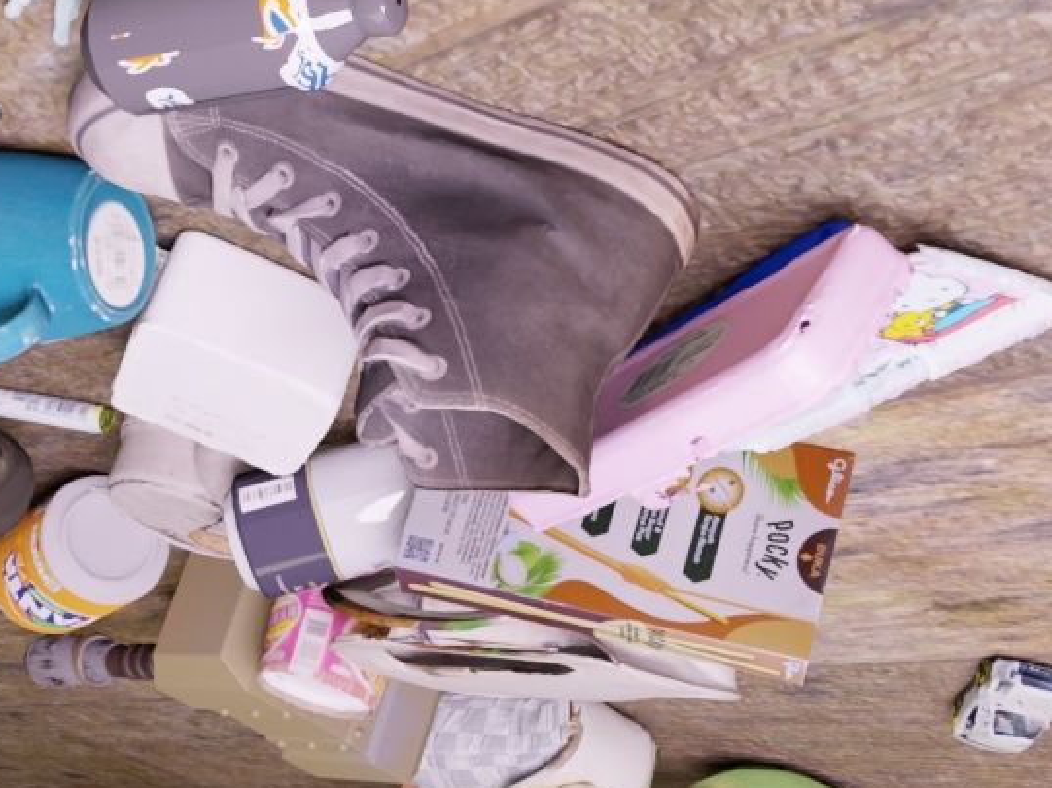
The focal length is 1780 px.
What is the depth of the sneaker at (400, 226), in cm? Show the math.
Edges: (69, 98), (667, 298)
Physical size across the view ~ 22.6 cm
Apparent size = sqrt((667 - 69)**2 + (298 - 98)**2) = 631 px
Distance from the camera = focal length * physical size / apparent size = 1780 * 22.6 / 631 = 63.8 cm
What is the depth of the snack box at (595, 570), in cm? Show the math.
Edges: (412, 497), (824, 599)
Physical size across the view ~ 19.1 cm
Apparent size = sqrt((824 - 412)**2 + (599 - 497)**2) = 424 px
Distance from the camera = focal length * physical size / apparent size = 1780 * 19.1 / 424 = 80.2 cm
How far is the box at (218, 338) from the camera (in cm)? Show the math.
Edges: (139, 316), (346, 395)
Physical size across the view ~ 10.1 cm
Apparent size = sqrt((346 - 139)**2 + (395 - 316)**2) = 222 px
Distance from the camera = focal length * physical size / apparent size = 1780 * 10.1 / 222 = 81.0 cm
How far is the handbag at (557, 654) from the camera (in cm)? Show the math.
Edges: (326, 588), (729, 699)
Physical size across the view ~ 21.3 cm
Apparent size = sqrt((729 - 326)**2 + (699 - 588)**2) = 418 px
Distance from the camera = focal length * physical size / apparent size = 1780 * 21.3 / 418 = 90.7 cm
